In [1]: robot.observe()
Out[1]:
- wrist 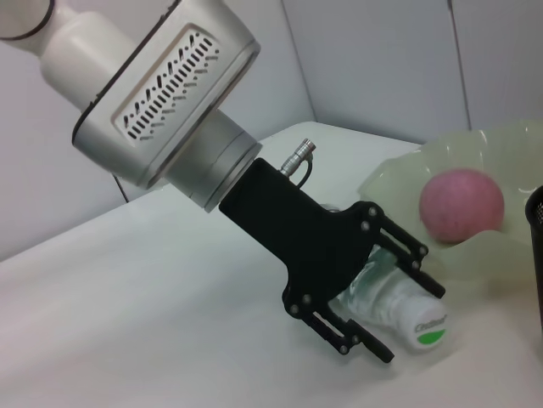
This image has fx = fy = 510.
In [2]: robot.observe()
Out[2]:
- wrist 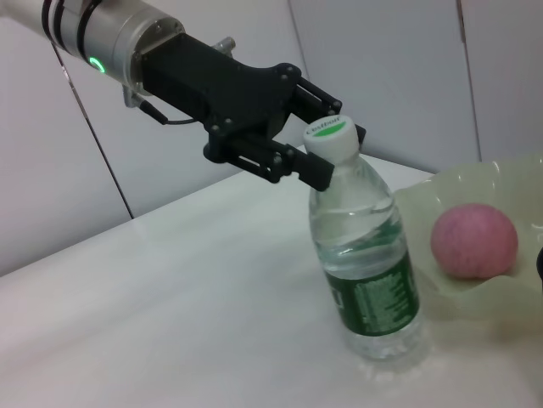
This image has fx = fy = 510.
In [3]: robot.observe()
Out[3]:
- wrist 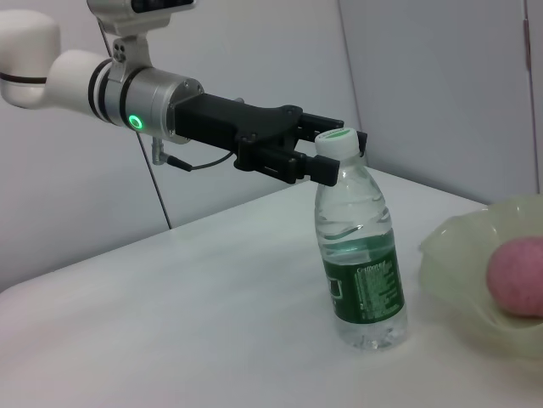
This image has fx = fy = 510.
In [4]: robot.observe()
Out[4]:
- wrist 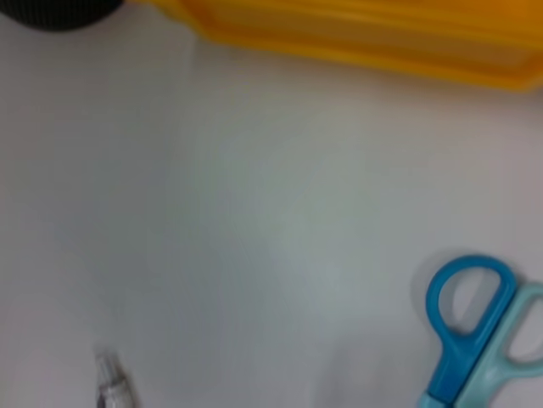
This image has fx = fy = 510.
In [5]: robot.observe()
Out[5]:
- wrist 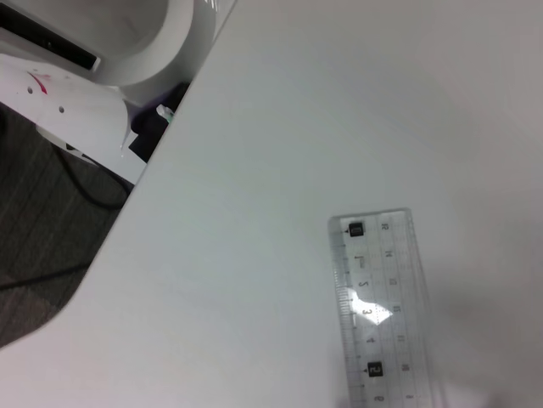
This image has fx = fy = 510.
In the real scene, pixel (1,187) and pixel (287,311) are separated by 113.9 centimetres, point to point.
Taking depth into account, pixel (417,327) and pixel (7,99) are 81.0 centimetres apart.
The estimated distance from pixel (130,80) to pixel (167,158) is 47.2 centimetres.
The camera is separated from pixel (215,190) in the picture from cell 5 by 20.0 centimetres.
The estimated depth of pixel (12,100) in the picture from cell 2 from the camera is 72.1 centimetres.
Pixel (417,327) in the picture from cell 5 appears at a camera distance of 18.8 centimetres.
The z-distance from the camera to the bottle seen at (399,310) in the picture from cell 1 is 34.8 centimetres.
